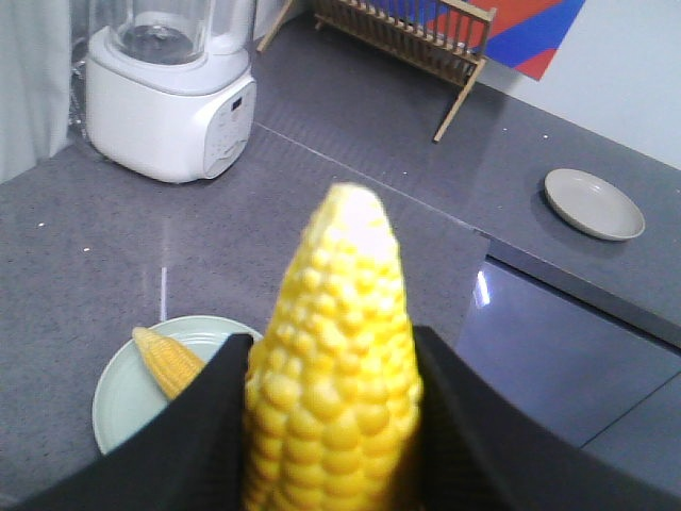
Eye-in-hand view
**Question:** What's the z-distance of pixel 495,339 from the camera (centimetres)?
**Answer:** 102.8 centimetres

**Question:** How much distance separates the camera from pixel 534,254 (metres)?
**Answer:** 0.905 metres

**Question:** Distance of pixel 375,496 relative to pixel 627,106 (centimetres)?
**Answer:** 139.2 centimetres

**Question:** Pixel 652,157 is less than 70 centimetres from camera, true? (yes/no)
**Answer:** No

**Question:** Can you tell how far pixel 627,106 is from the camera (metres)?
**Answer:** 1.257 metres

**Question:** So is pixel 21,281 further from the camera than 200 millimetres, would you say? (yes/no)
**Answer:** Yes

